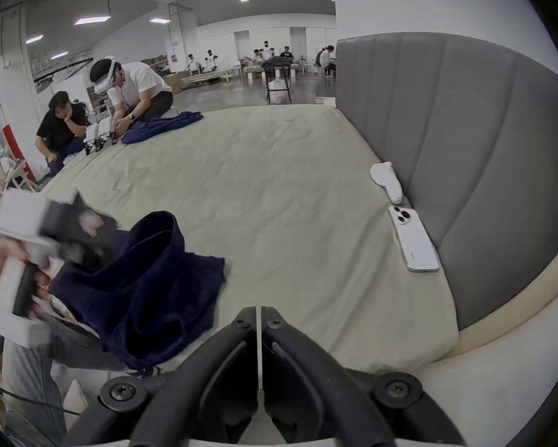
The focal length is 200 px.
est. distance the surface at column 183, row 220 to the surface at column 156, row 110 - 137cm
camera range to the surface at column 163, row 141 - 71cm
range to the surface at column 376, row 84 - 44cm
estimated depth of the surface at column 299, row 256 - 32cm
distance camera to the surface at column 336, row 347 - 22cm
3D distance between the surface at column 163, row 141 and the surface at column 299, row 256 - 78cm
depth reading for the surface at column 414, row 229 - 33cm
